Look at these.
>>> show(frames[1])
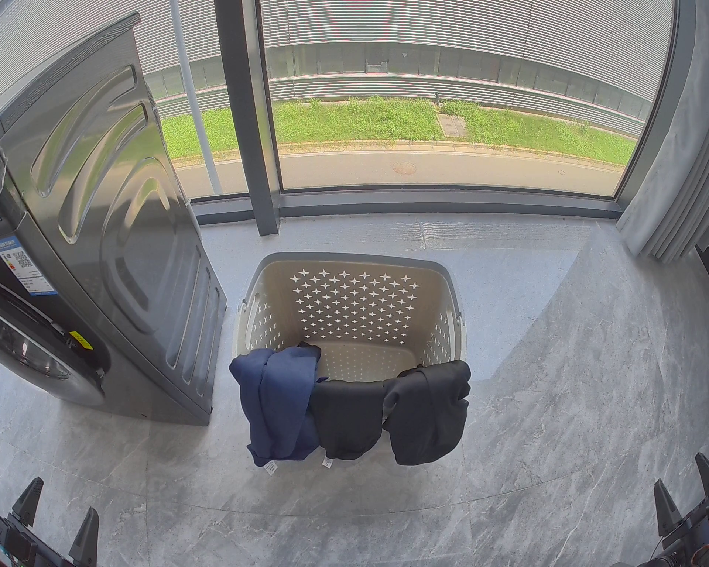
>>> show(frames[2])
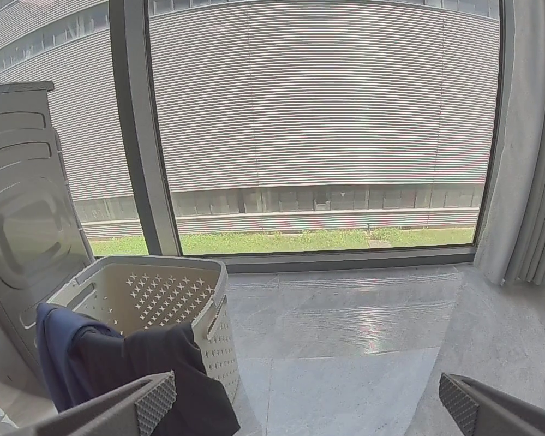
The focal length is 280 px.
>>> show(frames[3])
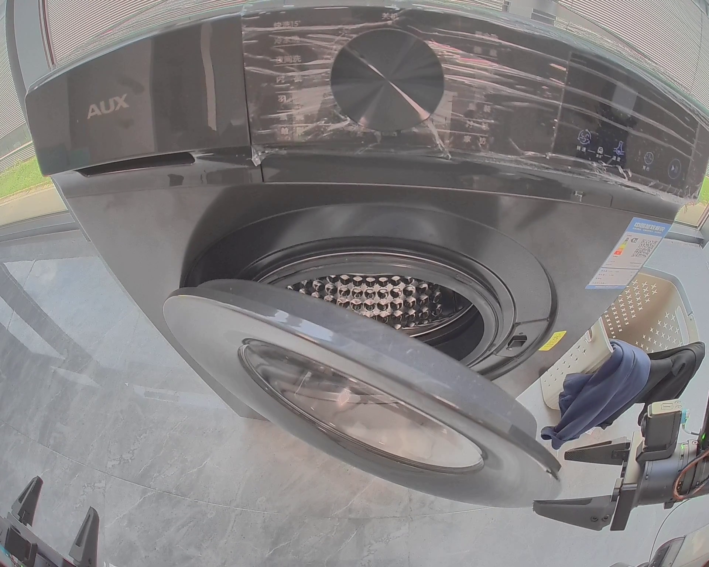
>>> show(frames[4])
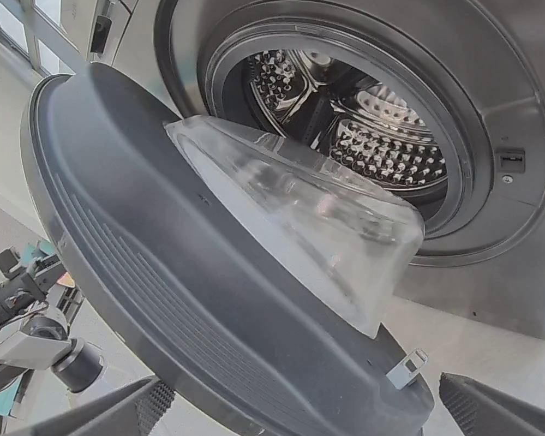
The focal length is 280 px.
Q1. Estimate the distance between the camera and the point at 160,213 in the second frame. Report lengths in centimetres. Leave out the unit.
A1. 112.7

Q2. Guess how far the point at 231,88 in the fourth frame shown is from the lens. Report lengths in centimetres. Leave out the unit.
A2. 32.4

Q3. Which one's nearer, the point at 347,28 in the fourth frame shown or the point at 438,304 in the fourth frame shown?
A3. point at 347,28 in the fourth frame shown

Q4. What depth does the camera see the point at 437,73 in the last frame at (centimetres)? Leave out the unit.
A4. 15.1

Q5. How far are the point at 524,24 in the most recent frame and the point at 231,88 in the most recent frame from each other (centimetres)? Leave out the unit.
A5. 29.4

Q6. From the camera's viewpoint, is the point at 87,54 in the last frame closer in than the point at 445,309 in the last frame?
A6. yes

